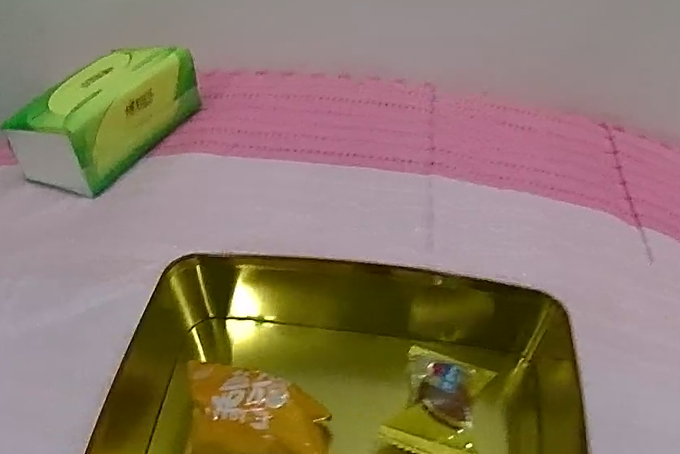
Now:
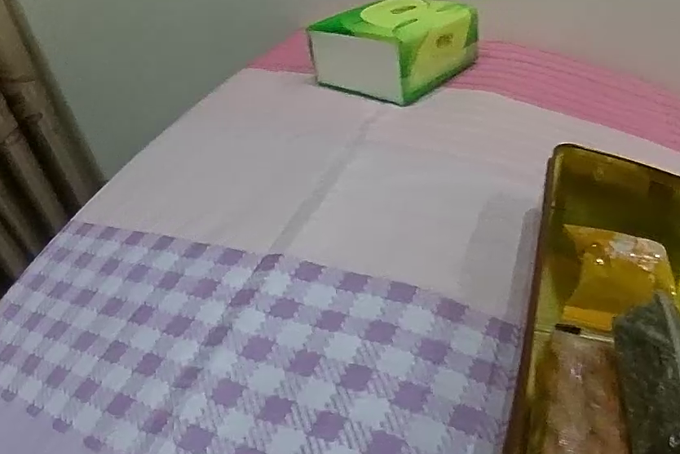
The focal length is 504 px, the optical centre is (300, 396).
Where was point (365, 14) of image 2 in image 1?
[55, 96]
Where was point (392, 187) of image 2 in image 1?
[43, 327]
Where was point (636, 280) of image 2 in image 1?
[246, 443]
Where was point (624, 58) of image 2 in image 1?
[387, 60]
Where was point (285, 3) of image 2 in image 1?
[31, 71]
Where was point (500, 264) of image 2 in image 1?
hidden
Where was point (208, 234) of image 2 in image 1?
out of view
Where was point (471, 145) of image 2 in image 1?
[142, 243]
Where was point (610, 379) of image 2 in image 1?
out of view
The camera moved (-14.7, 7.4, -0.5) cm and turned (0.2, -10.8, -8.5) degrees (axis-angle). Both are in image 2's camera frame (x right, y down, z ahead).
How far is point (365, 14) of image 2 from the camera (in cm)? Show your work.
In image 1: (55, 96)
Lens distortion: too large to triangulate
Depth ≈ 33.1 cm
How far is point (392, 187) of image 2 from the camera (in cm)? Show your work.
In image 1: (43, 327)
Lens distortion: too large to triangulate
Depth ≈ 29.1 cm
